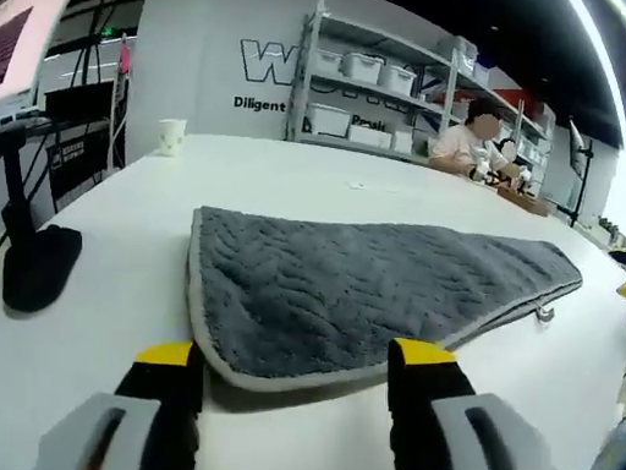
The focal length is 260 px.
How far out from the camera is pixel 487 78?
7.283 ft

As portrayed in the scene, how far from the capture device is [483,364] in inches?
5.77

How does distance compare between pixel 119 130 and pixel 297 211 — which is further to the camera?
pixel 119 130

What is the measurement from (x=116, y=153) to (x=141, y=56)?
1.006 metres

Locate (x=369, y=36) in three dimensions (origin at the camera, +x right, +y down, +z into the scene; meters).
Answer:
(0.586, -1.882, 1.885)

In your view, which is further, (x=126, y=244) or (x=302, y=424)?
(x=126, y=244)

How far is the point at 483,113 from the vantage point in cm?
123.6

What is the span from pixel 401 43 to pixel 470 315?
8.620 feet

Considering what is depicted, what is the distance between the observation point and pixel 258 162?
577 mm

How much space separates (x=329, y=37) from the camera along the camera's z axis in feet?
7.024

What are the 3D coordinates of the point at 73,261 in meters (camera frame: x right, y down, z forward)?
(-0.199, 0.024, 0.146)

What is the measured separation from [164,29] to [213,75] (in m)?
0.759

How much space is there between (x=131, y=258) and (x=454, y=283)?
286mm

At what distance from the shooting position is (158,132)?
6.813 ft

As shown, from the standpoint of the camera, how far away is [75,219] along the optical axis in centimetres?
20.6

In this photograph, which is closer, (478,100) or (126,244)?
(126,244)

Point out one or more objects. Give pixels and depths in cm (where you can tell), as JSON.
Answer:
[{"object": "white table", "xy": [116, 279], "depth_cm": 15.4}, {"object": "paper cup", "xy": [169, 136], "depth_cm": 48.5}, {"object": "gray towel", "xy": [350, 291], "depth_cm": 17.9}, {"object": "black mouse", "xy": [38, 269]}]

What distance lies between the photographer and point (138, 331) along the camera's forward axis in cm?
12.3
